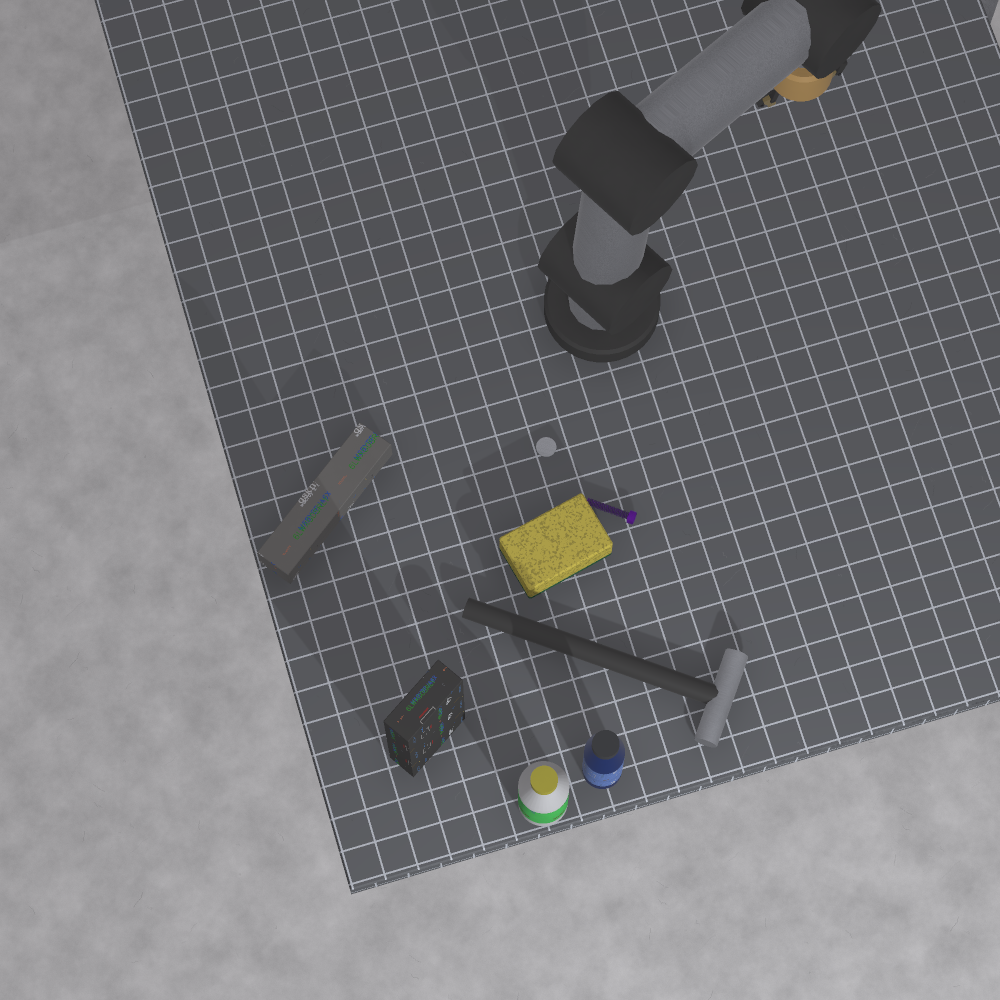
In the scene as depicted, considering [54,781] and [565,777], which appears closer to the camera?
[565,777]

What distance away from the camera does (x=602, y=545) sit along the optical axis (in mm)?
3384

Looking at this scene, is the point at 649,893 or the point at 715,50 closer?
the point at 715,50

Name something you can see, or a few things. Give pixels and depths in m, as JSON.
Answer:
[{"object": "bolt", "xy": [614, 510], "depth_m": 3.427}, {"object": "hammer", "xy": [627, 664], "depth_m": 3.358}]

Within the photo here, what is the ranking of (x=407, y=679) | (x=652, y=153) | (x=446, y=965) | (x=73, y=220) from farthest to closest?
(x=73, y=220) → (x=446, y=965) → (x=407, y=679) → (x=652, y=153)

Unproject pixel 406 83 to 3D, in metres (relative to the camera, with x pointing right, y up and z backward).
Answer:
(-0.113, 0.503, -3.598)

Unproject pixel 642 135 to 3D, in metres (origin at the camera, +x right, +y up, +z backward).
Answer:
(0.148, 0.379, -3.095)

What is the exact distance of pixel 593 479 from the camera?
3449 mm

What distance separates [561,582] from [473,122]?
1.913 ft

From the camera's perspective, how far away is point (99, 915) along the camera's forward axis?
4069mm

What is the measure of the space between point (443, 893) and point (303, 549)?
0.857 m

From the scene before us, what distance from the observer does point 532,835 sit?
332.7 cm

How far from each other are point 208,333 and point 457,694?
1.891 feet

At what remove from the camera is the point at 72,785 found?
4.122 meters

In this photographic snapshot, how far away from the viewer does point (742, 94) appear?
3.169 meters

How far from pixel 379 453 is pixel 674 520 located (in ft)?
1.143

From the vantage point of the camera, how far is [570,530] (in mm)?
3389

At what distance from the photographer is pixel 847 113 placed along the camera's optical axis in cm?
358.5
